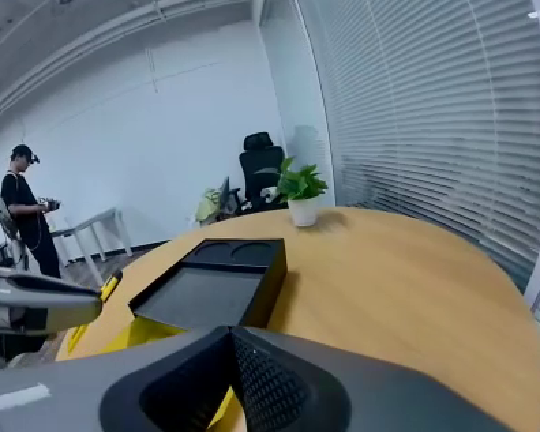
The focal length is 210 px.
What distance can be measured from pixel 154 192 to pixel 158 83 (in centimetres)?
138.0

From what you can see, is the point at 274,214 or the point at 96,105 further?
the point at 96,105

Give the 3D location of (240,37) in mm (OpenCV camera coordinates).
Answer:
(-260, -2113, 1987)

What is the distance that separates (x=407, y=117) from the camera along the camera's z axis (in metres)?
0.613

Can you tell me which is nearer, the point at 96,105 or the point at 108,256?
the point at 96,105

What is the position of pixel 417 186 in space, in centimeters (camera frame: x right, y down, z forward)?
(50.8, -10.2, 65.1)

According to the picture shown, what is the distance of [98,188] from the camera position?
7.301 feet

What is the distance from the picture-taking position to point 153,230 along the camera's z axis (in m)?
2.515

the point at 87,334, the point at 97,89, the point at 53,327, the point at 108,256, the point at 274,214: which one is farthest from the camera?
the point at 108,256

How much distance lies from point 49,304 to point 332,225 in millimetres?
680

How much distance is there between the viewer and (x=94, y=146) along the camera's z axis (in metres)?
2.062

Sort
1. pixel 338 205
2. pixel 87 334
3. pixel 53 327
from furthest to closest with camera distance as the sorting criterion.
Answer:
1. pixel 338 205
2. pixel 87 334
3. pixel 53 327

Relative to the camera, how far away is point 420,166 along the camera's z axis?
2.027 feet

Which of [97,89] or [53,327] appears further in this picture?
[97,89]

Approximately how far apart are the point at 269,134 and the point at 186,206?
1.373 m

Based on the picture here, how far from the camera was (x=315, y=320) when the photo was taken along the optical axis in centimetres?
31.2

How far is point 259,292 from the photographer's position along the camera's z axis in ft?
0.911

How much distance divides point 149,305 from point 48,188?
366.4 cm

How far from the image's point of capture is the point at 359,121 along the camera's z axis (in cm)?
88.4

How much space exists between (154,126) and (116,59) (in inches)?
43.27

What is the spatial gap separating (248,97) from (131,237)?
2.437m

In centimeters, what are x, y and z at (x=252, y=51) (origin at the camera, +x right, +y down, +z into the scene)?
(-12.9, -193.1, 205.3)

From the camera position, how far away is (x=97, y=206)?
228.5 cm
